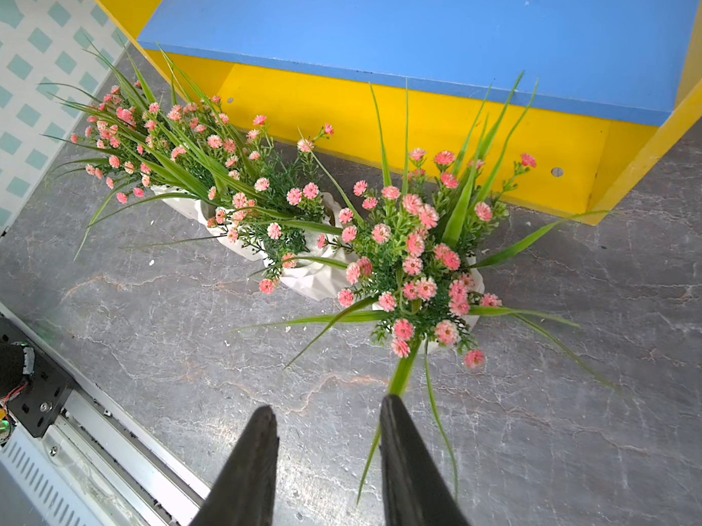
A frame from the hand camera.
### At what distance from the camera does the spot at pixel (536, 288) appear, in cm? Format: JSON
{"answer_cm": 32.8}

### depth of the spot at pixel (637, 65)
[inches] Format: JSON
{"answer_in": 8.5}

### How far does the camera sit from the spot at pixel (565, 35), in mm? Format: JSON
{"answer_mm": 233}

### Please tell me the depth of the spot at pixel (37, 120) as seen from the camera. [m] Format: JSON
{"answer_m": 0.586}

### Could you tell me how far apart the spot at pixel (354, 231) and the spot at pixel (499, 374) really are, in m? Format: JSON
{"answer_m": 0.197}

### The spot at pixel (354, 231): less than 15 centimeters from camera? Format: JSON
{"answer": false}

